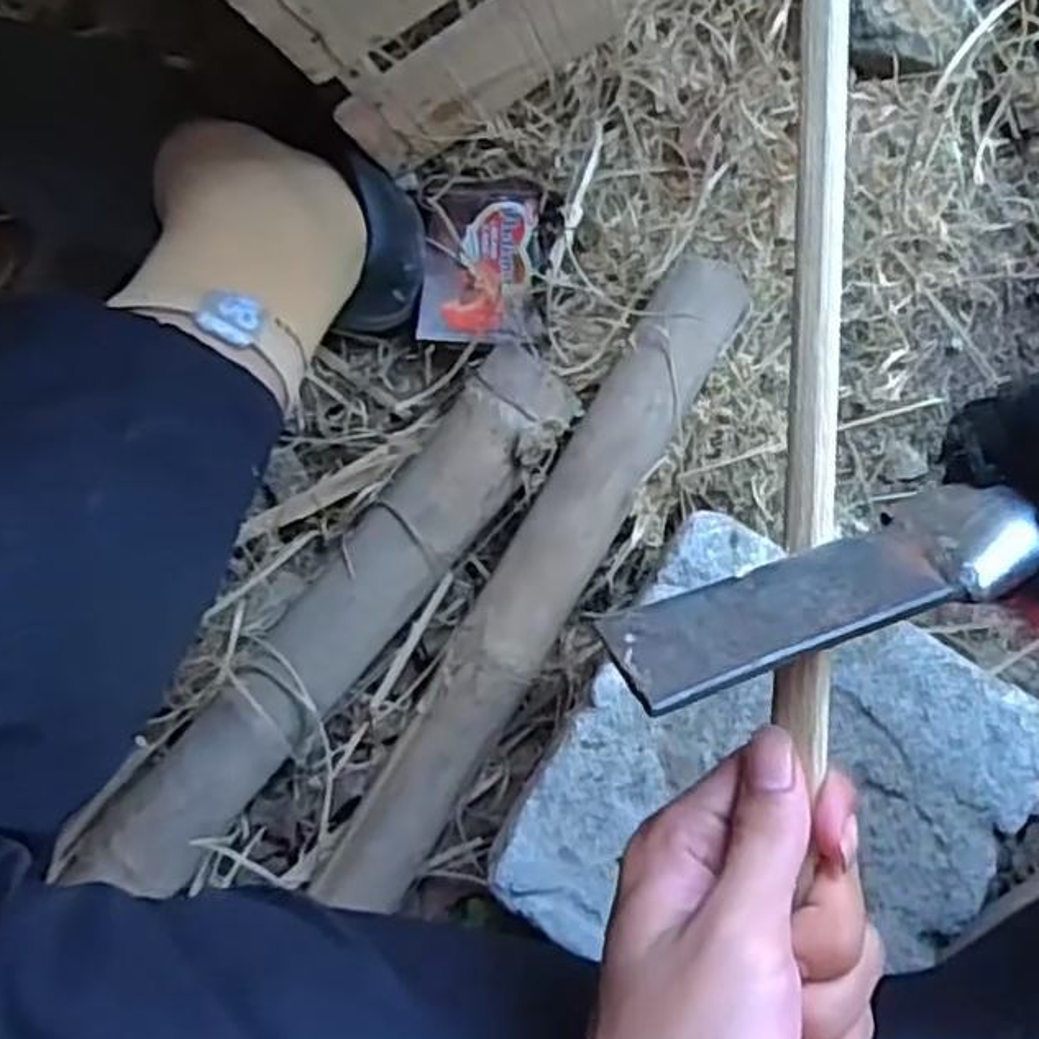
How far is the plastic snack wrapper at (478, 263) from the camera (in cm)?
55.4
